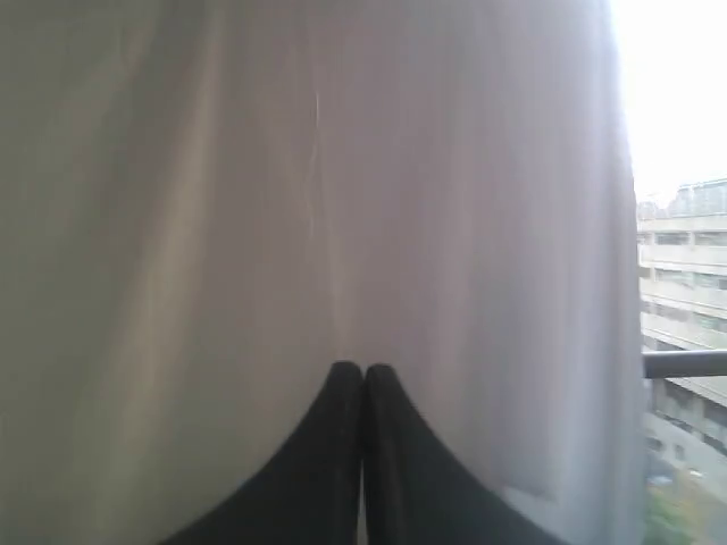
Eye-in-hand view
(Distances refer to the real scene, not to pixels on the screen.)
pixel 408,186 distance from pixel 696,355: 725 millimeters
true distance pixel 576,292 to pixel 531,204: 138 millimeters
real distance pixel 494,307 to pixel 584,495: 297 millimeters
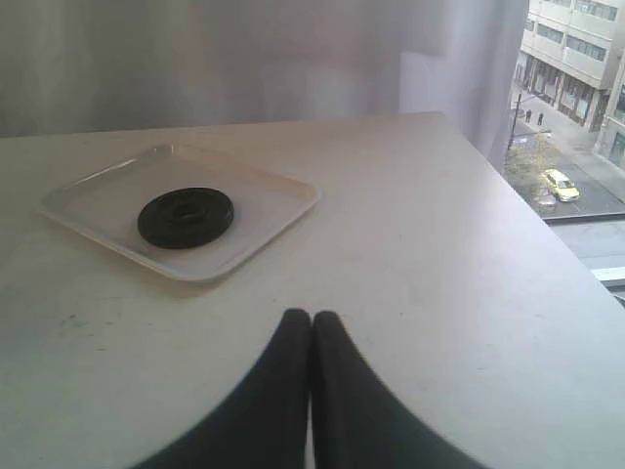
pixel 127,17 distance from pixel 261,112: 225 millimeters
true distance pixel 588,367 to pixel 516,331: 48 millimeters
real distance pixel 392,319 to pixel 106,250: 275 millimeters
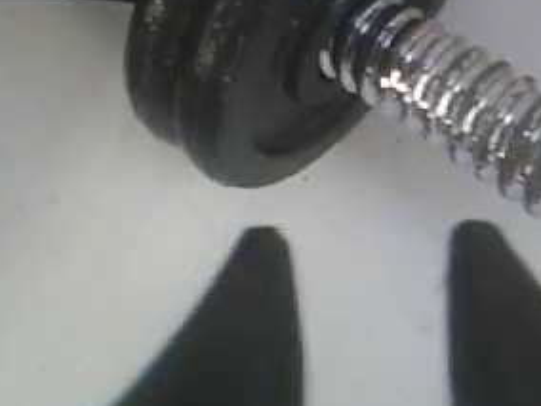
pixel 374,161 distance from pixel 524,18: 55 millimeters
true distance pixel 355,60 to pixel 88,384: 150 millimeters
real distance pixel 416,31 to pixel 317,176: 85 millimeters
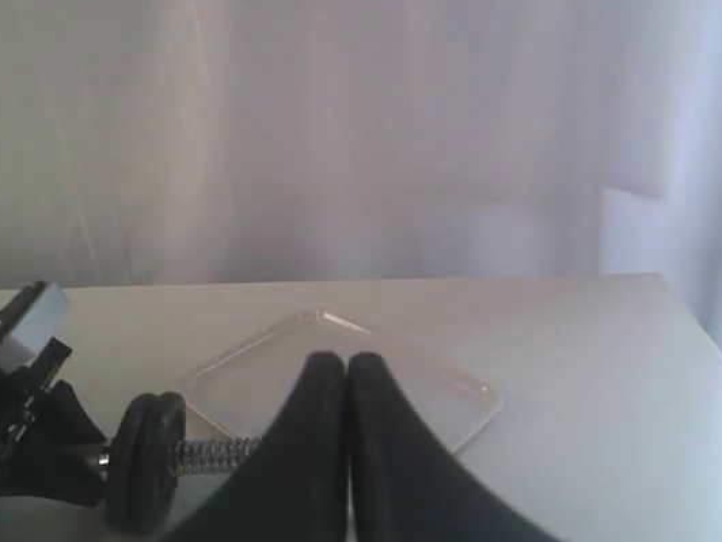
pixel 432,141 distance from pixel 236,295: 295 millimeters
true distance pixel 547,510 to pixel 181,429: 266 millimeters
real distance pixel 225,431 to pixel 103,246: 405 millimeters
